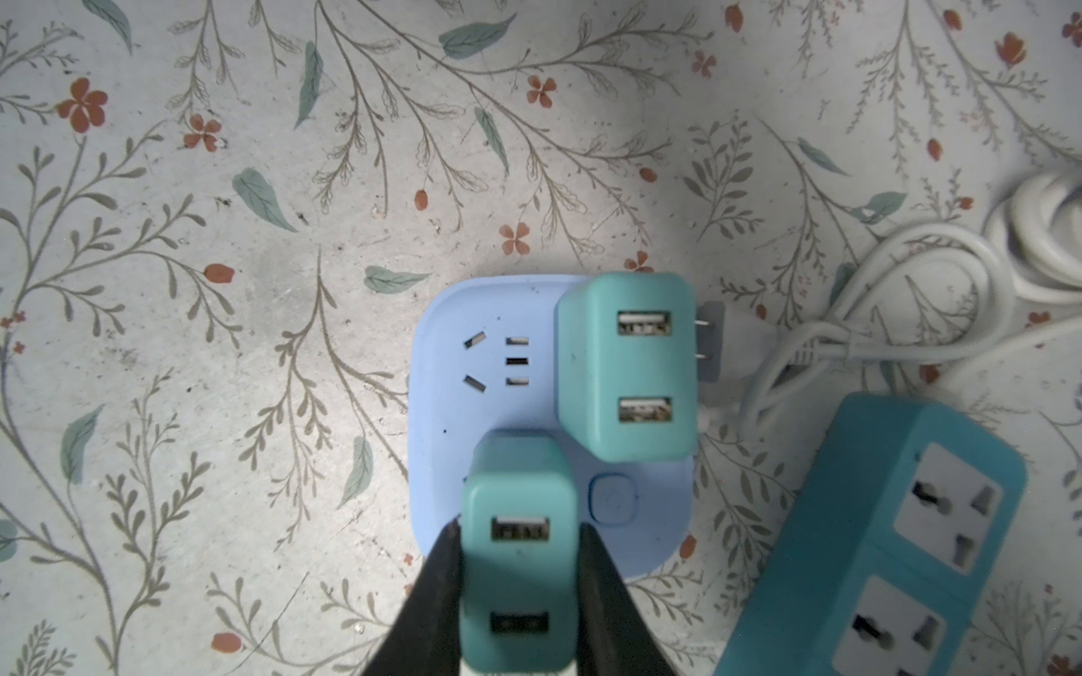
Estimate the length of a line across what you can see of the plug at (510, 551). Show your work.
Physical span ≈ 2.4 cm
Edge pixels: (462, 551), (577, 553)
Span in pixels = sqrt((577 - 462)^2 + (553 - 551)^2) = 115 px
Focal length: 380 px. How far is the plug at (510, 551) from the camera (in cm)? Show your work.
Depth = focal length * physical span / span in pixels = 380 * 2.4 / 115 = 7.9 cm
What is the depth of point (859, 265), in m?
0.172
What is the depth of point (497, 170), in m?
0.162
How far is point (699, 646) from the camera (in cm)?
15.7
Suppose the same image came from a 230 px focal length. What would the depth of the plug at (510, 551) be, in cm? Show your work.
Depth = focal length * physical span / span in pixels = 230 * 2.4 / 115 = 4.8 cm
